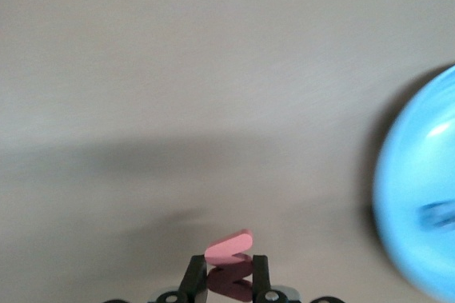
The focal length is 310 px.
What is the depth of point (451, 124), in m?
0.238
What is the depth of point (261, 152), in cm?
24.3
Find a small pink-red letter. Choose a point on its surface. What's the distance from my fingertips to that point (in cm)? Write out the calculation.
Where the fingertips would meet: pixel (229, 270), depth ≈ 16.4 cm
Small pink-red letter: pixel (229, 249), depth ≈ 14.4 cm
Forward = object depth - fingertip depth = 14.4 - 16.4 = -2.0 cm
Right of the fingertips ≈ 0.2 cm
Down from the fingertips ≈ -1.7 cm
Straight-line distance = √(forward² + right² + down²) = √((-2.0)² + 0.2² + (-1.7)²) = 2.6 cm
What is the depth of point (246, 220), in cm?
24.8
